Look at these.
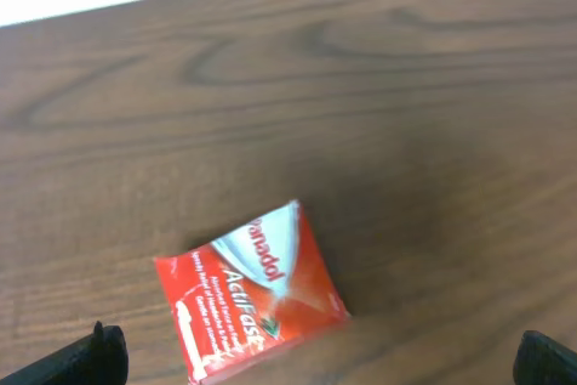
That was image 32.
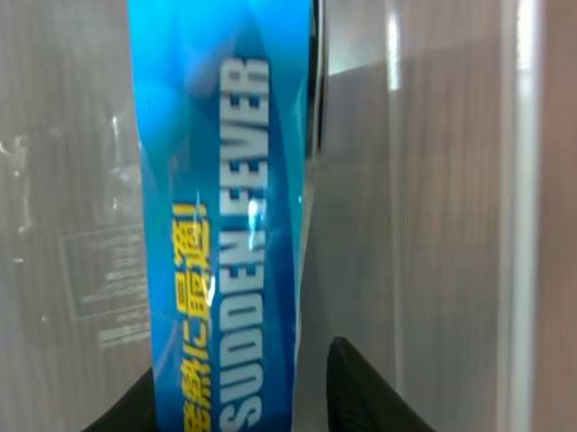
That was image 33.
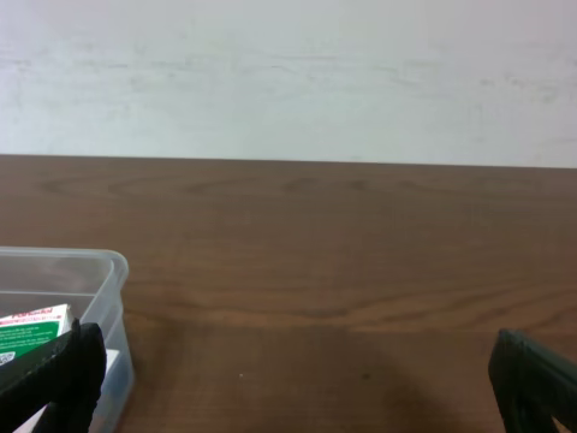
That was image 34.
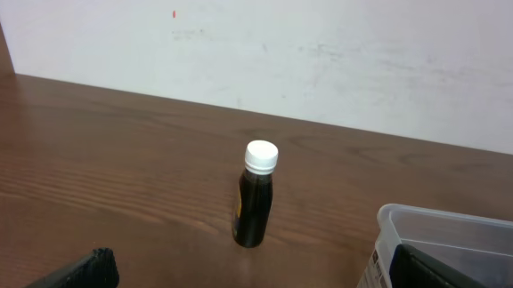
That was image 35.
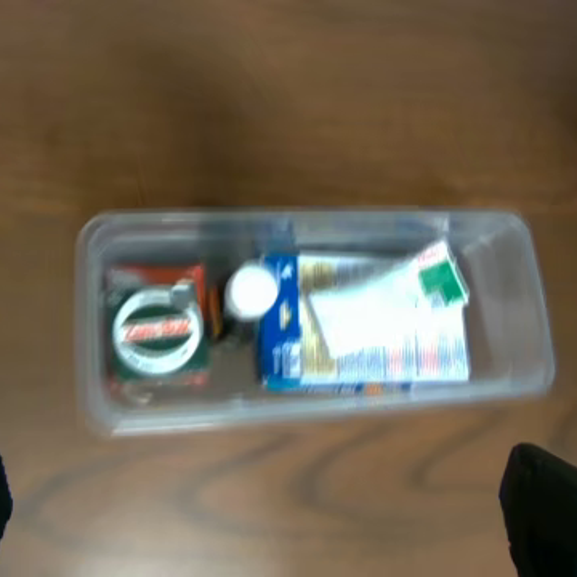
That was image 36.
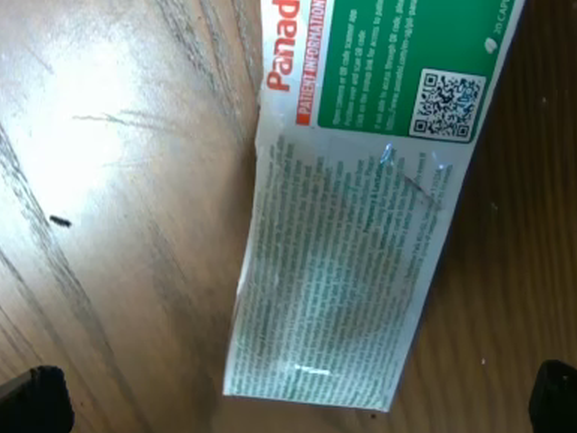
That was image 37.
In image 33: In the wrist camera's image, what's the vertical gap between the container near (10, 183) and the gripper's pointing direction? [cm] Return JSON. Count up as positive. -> {"up_cm": 2.8}
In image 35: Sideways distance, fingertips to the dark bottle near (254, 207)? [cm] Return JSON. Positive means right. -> {"right_cm": 0.7}
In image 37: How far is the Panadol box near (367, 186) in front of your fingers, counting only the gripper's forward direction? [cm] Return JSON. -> {"result_cm": 2.8}
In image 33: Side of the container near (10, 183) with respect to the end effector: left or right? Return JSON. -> {"result": "left"}
